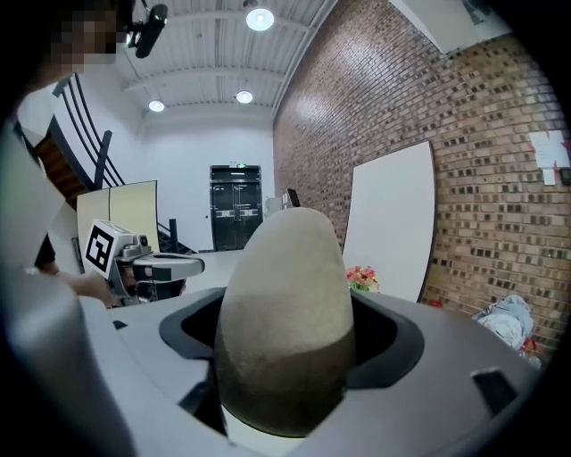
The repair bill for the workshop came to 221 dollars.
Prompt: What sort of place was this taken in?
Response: A large, high-ceilinged indoor room

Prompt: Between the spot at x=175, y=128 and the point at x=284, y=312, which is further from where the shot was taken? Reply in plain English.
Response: The spot at x=175, y=128, it's more distant.

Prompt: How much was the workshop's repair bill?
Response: 221 dollars

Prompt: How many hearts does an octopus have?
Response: Three

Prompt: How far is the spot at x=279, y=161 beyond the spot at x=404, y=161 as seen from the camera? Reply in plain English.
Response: Depth difference is 11.0 ft.

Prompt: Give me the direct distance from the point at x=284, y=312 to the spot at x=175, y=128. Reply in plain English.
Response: Roughly 21.8 ft.

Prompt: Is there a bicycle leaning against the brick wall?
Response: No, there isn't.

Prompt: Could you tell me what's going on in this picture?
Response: A fisheye view from a gripper shows a smooth, rounded beige-grey object up close, with a tall room with a brick wall, a white panel, flowers and a dark door behind it.

